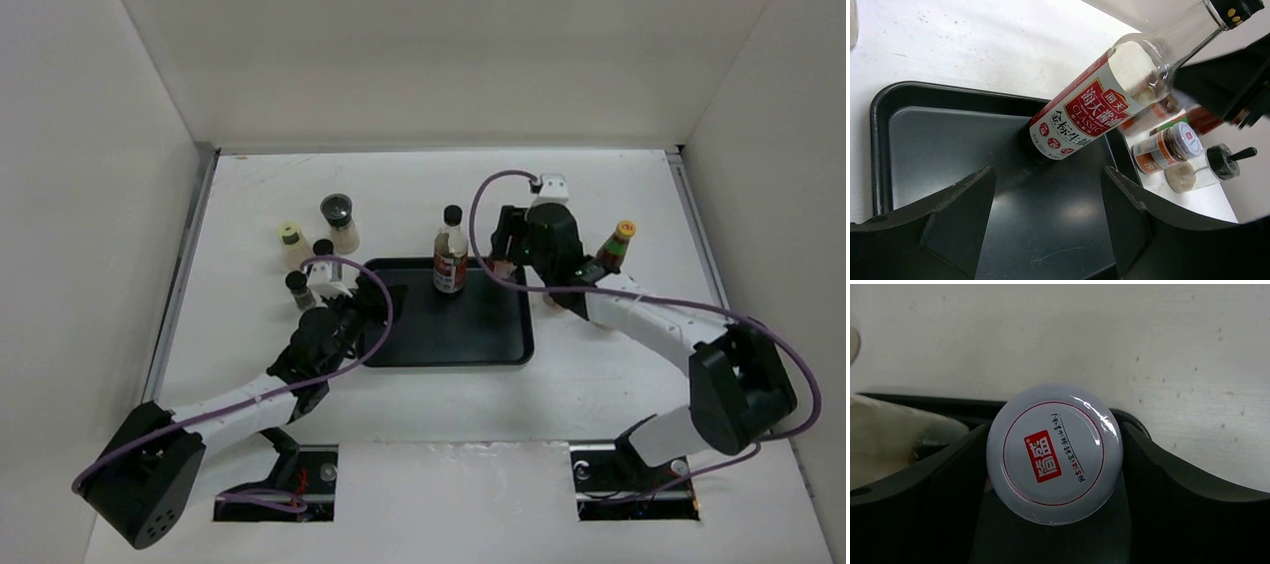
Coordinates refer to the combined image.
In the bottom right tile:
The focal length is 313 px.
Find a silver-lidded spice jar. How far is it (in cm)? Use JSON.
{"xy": [1052, 453], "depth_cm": 13.6}
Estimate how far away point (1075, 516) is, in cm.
13.2
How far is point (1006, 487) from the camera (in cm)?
13.6
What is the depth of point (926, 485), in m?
0.081
